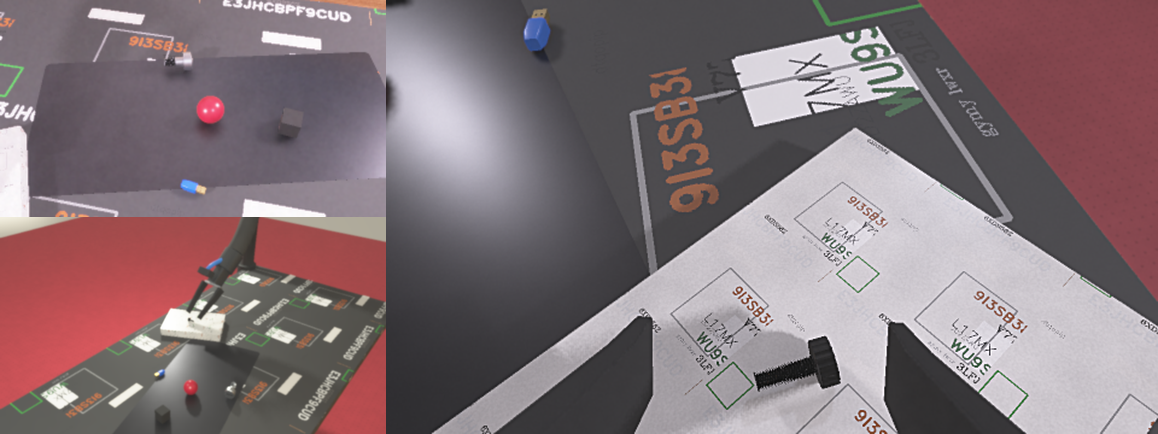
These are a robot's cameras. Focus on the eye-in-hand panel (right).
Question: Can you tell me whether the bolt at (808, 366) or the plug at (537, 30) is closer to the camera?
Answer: bolt

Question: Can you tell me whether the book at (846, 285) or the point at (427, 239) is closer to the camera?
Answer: book at (846, 285)

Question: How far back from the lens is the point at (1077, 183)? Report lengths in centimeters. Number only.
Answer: 133.4

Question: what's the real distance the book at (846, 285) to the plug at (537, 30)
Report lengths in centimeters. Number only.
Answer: 25.1

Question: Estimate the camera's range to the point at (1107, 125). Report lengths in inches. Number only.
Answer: 57.0

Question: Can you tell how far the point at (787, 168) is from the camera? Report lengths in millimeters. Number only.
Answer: 246

